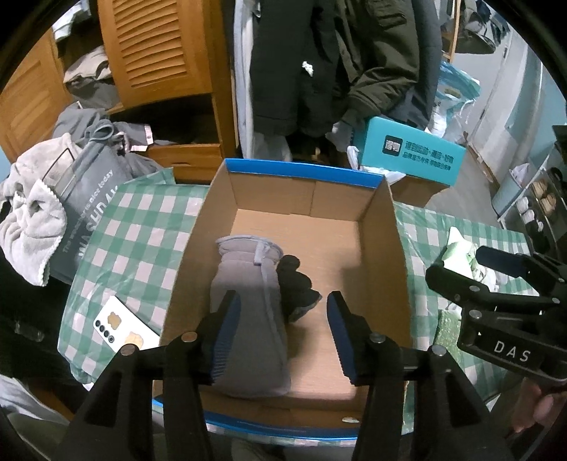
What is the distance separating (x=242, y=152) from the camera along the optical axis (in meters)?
0.73

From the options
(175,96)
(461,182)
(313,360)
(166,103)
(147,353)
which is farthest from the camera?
(461,182)

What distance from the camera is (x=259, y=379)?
0.677ft

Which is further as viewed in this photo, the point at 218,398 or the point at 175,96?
the point at 175,96

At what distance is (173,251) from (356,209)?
12.20 inches

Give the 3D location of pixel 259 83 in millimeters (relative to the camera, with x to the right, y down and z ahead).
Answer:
(-55, -380, 433)

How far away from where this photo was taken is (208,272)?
0.859 feet

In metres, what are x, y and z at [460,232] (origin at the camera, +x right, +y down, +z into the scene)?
(0.385, -0.015, 0.353)

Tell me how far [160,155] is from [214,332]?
89.6 centimetres

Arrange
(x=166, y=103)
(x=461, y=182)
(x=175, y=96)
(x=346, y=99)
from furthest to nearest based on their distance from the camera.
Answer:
1. (x=461, y=182)
2. (x=166, y=103)
3. (x=175, y=96)
4. (x=346, y=99)

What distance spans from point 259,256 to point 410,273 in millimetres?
244

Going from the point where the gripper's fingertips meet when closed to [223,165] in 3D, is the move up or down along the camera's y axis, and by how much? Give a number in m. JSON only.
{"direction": "up", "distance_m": 0.135}

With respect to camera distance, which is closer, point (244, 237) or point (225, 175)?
point (244, 237)

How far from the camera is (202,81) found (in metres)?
0.49

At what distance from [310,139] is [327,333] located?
79.4 centimetres

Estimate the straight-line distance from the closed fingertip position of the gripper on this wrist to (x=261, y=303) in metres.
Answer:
0.13

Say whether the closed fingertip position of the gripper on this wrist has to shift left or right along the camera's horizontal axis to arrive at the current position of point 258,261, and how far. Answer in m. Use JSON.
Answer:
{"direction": "left", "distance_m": 0.026}

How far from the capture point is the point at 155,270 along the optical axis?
1.045 feet

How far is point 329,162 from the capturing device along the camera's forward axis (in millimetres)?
790

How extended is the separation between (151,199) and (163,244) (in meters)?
0.12

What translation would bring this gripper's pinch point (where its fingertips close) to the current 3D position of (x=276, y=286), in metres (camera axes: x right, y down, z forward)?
(-0.007, 0.024, 0.134)

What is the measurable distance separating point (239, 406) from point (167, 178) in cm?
52.0

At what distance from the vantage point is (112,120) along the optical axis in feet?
2.01

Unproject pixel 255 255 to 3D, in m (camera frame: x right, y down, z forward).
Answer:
(-0.030, 0.019, 0.244)

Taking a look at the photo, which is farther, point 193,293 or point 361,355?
point 193,293

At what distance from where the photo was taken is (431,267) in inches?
4.88

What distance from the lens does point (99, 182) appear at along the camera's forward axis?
0.36 meters
